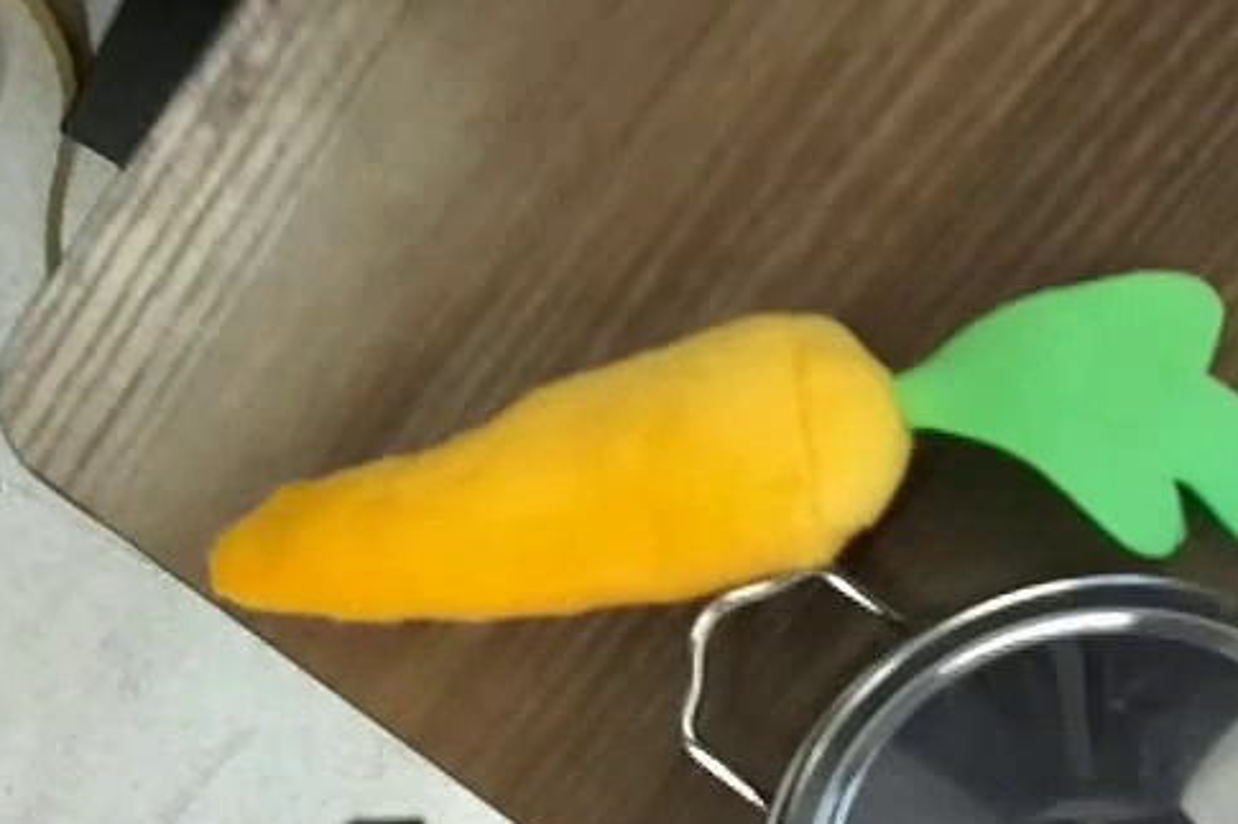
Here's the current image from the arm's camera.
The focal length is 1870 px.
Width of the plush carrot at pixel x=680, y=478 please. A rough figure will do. 34 millimetres
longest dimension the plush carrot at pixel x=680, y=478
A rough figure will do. 111 millimetres
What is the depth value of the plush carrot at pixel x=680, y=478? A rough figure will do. 270 millimetres
